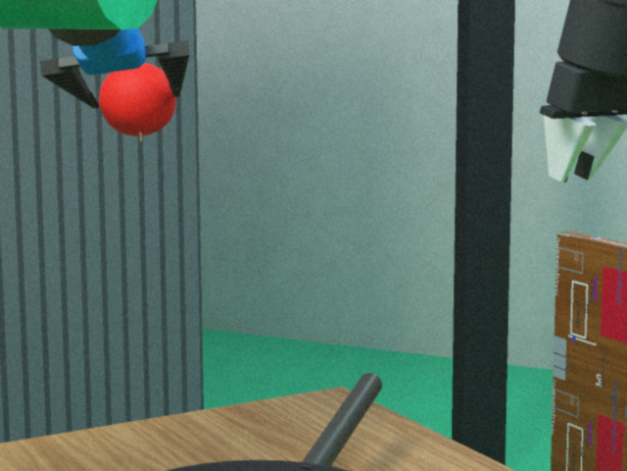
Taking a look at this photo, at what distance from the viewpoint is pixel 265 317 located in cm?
428.2

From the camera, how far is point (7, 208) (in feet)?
7.032

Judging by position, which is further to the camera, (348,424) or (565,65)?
(348,424)

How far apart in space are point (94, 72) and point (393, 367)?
2.766 meters

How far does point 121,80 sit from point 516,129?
2.609 m

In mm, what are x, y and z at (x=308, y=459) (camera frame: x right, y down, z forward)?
(-4, 180, 1075)

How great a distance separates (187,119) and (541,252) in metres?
1.814

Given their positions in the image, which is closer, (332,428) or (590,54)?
(590,54)

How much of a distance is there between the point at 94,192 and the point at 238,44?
202.9 centimetres

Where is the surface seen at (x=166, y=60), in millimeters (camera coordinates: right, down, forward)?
(-140, -166, 1264)

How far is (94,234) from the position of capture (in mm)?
2223

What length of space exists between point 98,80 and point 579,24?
139.1cm

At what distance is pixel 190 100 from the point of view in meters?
2.272

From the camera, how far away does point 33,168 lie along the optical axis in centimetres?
215.5

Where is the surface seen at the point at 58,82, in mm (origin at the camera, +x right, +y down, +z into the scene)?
(-246, -147, 1284)

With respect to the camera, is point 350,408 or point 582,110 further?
point 350,408

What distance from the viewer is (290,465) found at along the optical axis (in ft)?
3.510

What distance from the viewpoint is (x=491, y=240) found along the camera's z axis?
2894mm

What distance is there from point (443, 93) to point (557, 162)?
2.981m

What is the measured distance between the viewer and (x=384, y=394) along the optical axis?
143.53 inches

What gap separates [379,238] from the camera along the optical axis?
4.062 meters
